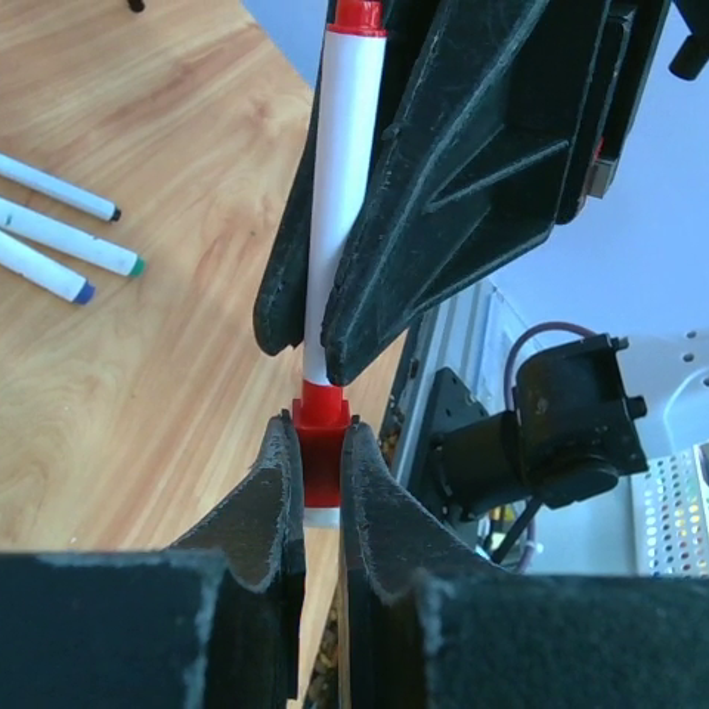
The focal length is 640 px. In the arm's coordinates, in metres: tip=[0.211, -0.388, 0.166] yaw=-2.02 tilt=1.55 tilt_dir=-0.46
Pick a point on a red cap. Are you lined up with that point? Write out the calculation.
Red cap: pixel (321, 451)
Where the gripper would land, going straight down: (39, 589)
Offset right in the picture ≈ -0.010 m (measured parallel to the ground, though from here the point appears right of the landing spot)
Offset up in the picture ≈ -0.011 m (measured parallel to the ground, though from here the point appears above the landing spot)
Picture right, in the arm's axes = (cos(yaw), sin(yaw)) = (cos(-2.02), sin(-2.02)) = (-0.434, -0.901)
Picture up, in the arm's axes = (-sin(yaw), cos(yaw)) = (0.901, -0.434)
Move = offset right × picture right + offset up × picture up = -0.010 × (-0.434, -0.901) + (-0.011) × (0.901, -0.434) = (-0.006, 0.014) m
Goal = tip + move = (0.211, -0.388) + (-0.006, 0.014) = (0.205, -0.374) m
Distance to move = √((-0.006)² + 0.014²) = 0.015 m
Lined up (within 0.02 m)? 0.015 < 0.02, so yes
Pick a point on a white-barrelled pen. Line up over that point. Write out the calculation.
White-barrelled pen: pixel (338, 194)
Where the gripper would land, going straight down: (39, 589)
Offset right in the picture ≈ -0.038 m (measured parallel to the ground, though from here the point appears right of the landing spot)
Offset up in the picture ≈ 0.016 m
Picture right, in the arm's axes = (cos(yaw), sin(yaw)) = (cos(-2.02), sin(-2.02)) = (-0.434, -0.901)
Picture up, in the arm's axes = (-sin(yaw), cos(yaw)) = (0.901, -0.434)
Move = offset right × picture right + offset up × picture up = -0.038 × (-0.434, -0.901) + 0.016 × (0.901, -0.434) = (0.031, 0.027) m
Goal = tip + move = (0.211, -0.388) + (0.031, 0.027) = (0.242, -0.361) m
Distance to move = √(0.031² + 0.027²) = 0.041 m
Lined up to begin with (within 0.02 m)? 0.041 ≥ 0.02, so no
